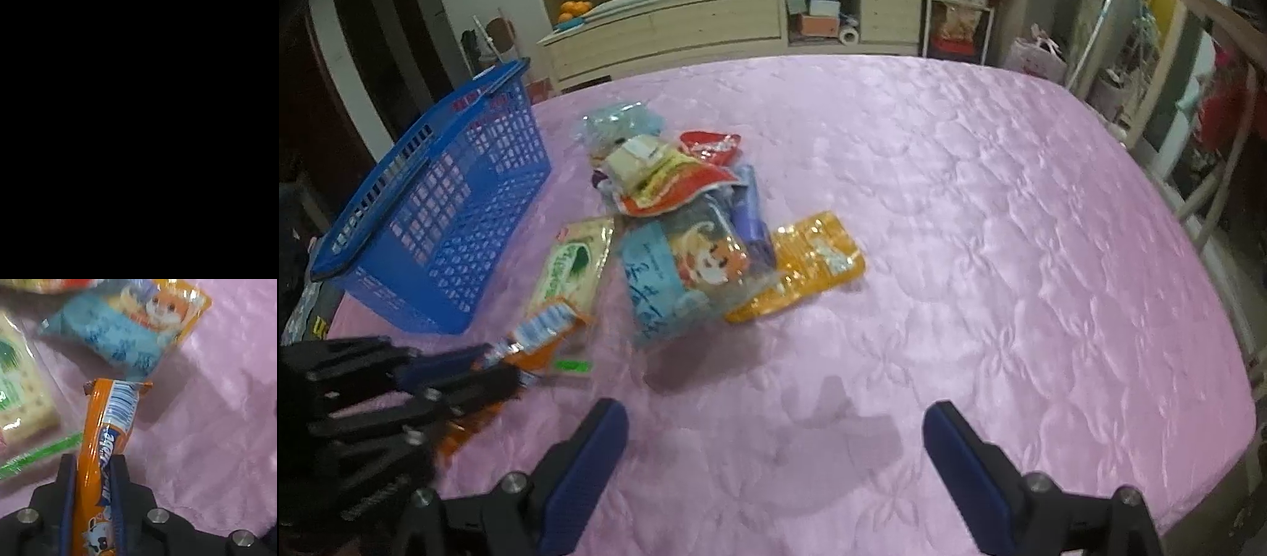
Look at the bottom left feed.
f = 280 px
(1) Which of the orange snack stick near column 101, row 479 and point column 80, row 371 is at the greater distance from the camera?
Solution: Point column 80, row 371.
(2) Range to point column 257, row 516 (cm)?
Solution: 17.6 cm.
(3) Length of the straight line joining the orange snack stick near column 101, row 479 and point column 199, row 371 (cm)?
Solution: 13.6 cm.
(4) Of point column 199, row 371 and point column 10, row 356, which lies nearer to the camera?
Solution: Point column 10, row 356.
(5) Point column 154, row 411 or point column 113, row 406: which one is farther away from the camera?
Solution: Point column 154, row 411.
